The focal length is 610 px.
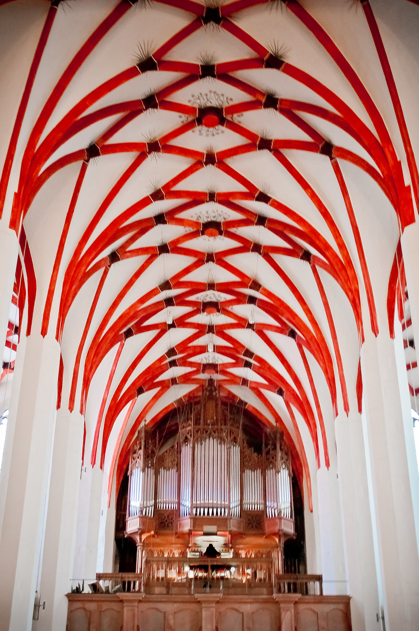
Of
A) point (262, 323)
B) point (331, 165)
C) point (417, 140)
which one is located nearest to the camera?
point (417, 140)

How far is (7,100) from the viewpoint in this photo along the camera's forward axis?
10.6 metres

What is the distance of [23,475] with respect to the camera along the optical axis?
1238cm

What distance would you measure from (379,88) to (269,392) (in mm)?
16536

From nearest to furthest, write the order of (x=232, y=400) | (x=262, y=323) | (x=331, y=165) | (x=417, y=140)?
(x=417, y=140)
(x=331, y=165)
(x=262, y=323)
(x=232, y=400)

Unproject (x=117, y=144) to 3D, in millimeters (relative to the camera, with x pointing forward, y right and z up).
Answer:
(14250, -2153, 4010)

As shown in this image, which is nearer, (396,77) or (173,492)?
(396,77)

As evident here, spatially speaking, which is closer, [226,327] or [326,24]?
[326,24]

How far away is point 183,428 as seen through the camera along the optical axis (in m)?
25.2

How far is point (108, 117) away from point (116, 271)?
576 centimetres

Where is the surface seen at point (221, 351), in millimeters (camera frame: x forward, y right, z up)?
(24562, 466, -1442)

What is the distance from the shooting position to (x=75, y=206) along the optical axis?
1462 centimetres

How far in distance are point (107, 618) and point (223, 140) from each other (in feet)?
40.8

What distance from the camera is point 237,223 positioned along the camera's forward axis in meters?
17.5

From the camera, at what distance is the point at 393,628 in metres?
11.6

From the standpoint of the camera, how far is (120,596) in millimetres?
15664

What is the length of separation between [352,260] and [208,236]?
4926mm

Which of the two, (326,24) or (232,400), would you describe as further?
(232,400)

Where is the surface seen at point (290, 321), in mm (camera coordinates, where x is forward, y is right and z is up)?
(19688, 2636, -209)

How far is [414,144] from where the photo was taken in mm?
10500

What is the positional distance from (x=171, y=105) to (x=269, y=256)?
20.3ft

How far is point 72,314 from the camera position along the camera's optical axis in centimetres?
1764

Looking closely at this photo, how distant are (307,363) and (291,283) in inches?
153
